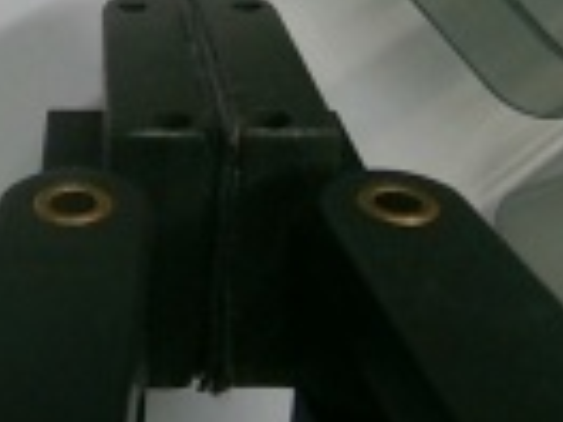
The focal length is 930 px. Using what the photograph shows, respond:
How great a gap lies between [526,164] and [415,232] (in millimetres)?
58

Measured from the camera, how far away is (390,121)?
4.88 inches

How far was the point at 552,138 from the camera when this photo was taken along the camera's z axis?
13.3 cm

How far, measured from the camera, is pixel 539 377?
64 mm

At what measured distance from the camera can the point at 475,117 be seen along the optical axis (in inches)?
5.08

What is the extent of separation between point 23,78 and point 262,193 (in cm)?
3.8

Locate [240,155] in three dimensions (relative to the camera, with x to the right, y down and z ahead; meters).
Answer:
(-0.004, -0.005, 0.082)

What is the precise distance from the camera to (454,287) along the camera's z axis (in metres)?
0.072

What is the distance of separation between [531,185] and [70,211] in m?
0.068

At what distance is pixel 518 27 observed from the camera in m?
0.108

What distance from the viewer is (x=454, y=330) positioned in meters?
0.068

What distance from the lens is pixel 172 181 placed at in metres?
0.083

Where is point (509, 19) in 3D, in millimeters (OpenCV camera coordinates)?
(25, -22, 108)

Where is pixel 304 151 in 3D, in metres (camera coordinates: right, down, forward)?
(0.002, -0.005, 0.084)

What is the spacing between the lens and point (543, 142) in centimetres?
13.2

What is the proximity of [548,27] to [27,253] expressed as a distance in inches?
2.61
